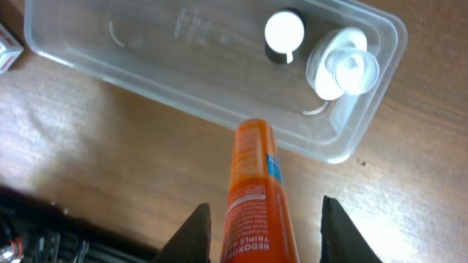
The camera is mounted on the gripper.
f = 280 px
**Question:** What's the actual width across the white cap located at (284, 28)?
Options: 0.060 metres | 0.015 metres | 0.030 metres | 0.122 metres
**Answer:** 0.030 metres

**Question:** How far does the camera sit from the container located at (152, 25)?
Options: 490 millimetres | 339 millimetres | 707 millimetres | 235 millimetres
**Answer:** 339 millimetres

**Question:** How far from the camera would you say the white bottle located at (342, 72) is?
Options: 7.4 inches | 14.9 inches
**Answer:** 7.4 inches

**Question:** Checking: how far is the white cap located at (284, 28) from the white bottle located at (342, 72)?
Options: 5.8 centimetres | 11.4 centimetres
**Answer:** 5.8 centimetres

